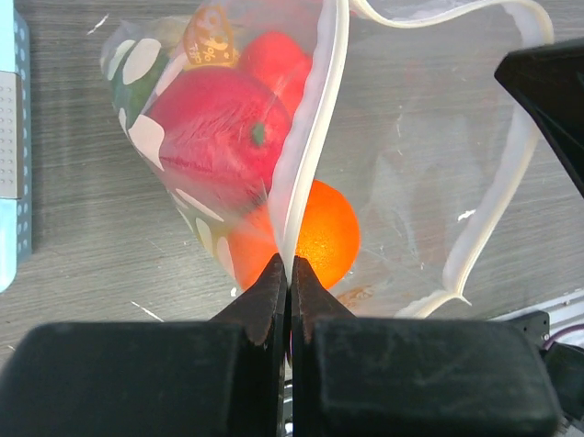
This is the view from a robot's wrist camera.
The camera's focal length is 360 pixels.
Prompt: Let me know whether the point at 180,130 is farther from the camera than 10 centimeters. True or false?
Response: true

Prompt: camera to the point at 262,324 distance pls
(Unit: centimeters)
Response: 7.7 centimeters

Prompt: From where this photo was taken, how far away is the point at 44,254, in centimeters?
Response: 31.1 centimeters

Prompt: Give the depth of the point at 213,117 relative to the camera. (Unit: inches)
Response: 7.3 inches

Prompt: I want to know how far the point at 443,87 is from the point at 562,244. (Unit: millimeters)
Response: 311 millimeters

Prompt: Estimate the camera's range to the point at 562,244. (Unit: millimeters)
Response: 529 millimeters

